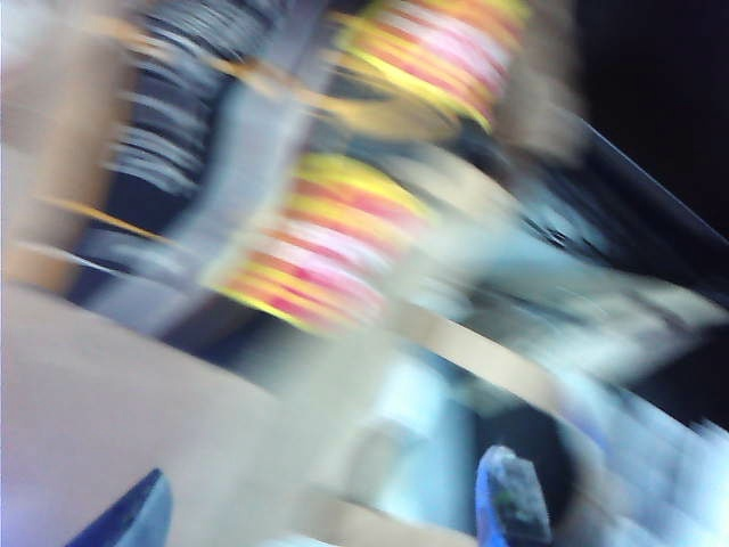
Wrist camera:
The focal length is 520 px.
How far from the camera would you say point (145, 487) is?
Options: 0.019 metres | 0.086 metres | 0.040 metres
0.086 metres
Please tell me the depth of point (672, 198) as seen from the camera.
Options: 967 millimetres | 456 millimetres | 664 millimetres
456 millimetres
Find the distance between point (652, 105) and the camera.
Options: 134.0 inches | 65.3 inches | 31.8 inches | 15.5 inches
15.5 inches
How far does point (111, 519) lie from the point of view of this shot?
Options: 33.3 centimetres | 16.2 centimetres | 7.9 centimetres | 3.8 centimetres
7.9 centimetres
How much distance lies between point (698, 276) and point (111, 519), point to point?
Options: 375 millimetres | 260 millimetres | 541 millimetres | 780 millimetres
541 millimetres
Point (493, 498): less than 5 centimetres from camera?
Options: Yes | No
No
